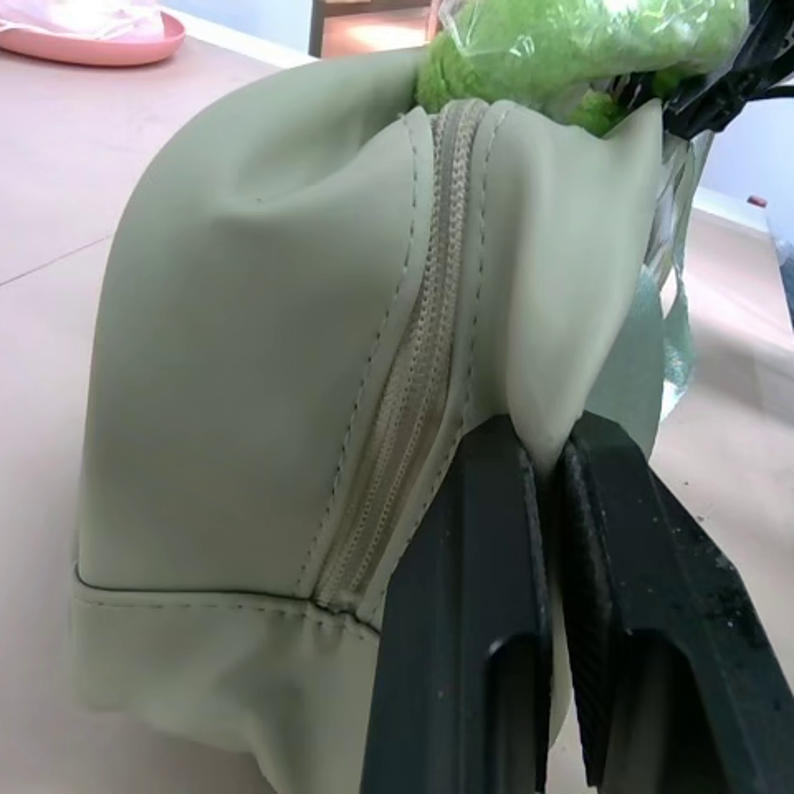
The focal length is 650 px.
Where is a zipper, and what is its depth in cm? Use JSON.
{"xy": [407, 417], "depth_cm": 9.6}
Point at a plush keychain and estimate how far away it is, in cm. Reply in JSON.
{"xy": [536, 53], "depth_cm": 11.8}
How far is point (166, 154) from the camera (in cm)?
9.9
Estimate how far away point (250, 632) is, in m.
0.110
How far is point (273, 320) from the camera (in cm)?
9.4
